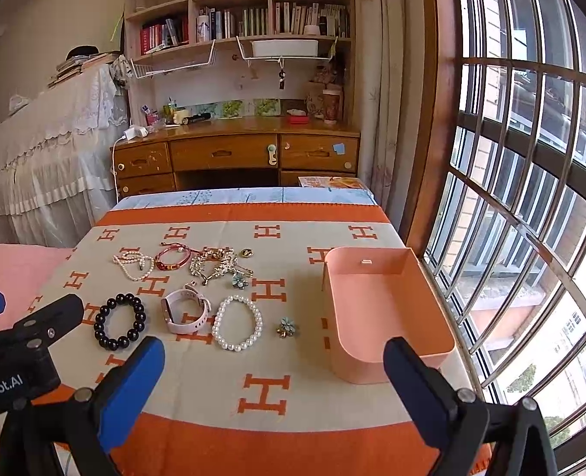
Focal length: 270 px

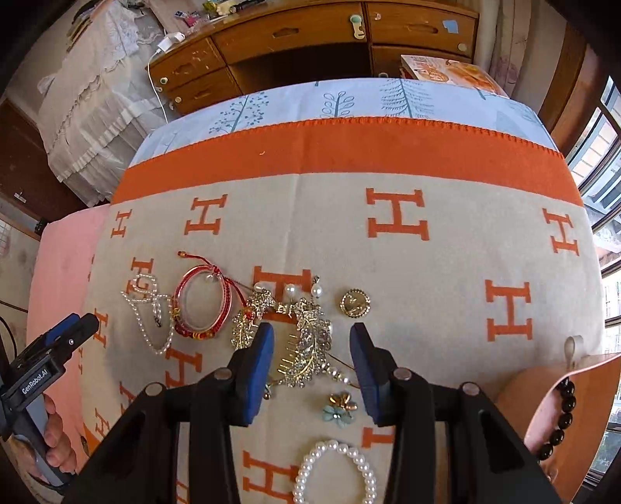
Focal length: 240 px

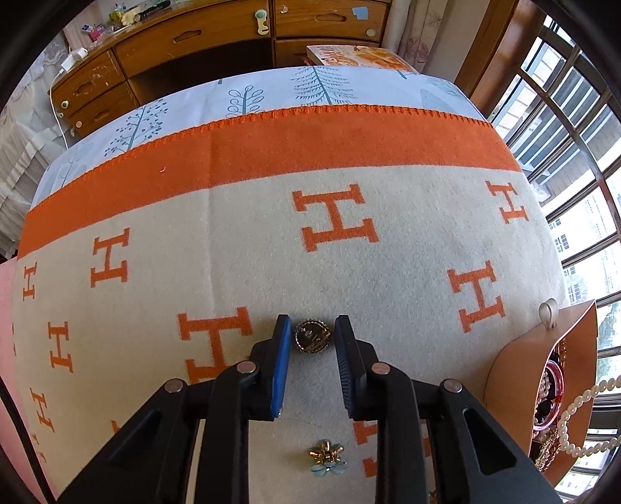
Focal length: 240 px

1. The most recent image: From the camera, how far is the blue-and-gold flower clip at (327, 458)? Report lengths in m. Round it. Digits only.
0.10
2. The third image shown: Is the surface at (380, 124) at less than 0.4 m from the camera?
yep
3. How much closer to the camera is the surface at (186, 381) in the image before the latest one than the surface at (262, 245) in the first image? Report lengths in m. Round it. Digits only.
0.27
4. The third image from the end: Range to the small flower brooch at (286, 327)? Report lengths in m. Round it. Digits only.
0.29
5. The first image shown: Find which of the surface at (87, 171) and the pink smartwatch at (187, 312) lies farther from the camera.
surface at (87, 171)
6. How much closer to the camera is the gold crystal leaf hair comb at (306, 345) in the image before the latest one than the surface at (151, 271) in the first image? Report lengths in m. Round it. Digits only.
0.23
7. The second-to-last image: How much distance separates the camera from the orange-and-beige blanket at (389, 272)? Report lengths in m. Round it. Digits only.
0.16
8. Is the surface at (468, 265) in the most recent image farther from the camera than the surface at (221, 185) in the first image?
nope
